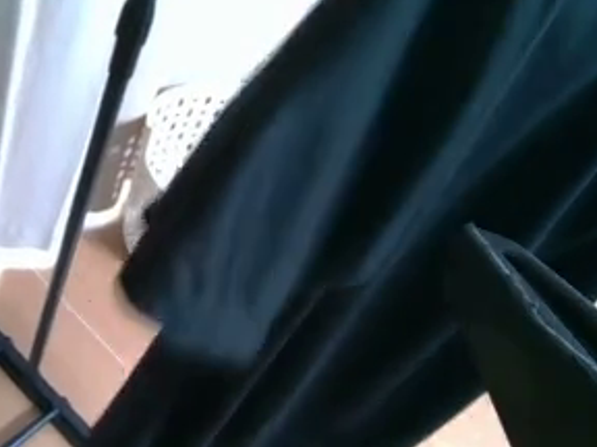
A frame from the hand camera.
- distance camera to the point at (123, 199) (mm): 1464
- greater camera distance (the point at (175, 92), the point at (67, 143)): point at (175, 92)
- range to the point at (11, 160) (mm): 1110
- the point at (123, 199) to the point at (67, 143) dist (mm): 355
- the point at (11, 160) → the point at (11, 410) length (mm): 450
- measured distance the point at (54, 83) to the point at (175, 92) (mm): 390
